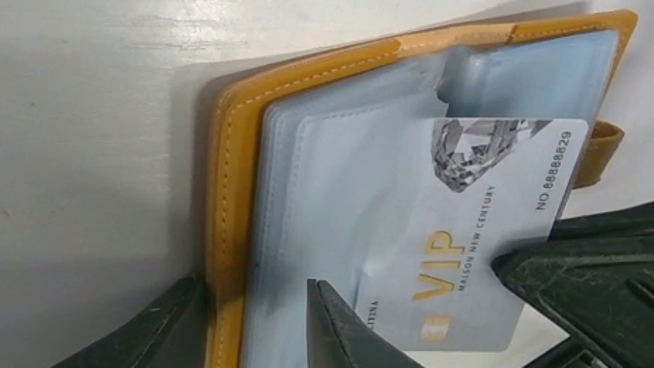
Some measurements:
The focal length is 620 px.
From fingertips to the card holder at pixel (247, 99), what's the distance? I need it in inches.

1.9 inches

Moving forward 0.5 inches along where it's aimed, does the hand stay short of the pale credit card at pixel (435, 302)? Yes or no?

yes

lateral delta fingertips to the pale credit card at pixel (435, 302)
I need it in inches.

2.2 inches right

